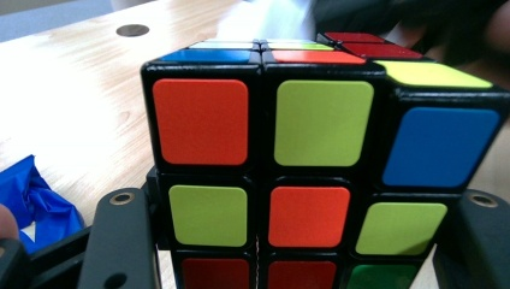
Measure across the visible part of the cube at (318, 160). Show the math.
Actual size ≈ 7.2 cm
Edges: (155, 160), (480, 160)
Apparent size = 480 - 155 = 325 px
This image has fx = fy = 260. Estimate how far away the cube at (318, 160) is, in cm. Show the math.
Depth = focal length × actual size / apparent size = 260 × 7.2 / 325 = 5.8 cm
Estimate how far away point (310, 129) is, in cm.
5.5
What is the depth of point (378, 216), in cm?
6.4
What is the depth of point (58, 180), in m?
0.206
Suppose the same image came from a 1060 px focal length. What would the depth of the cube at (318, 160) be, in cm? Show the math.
Depth = focal length × actual size / apparent size = 1060 × 7.2 / 325 = 23.5 cm
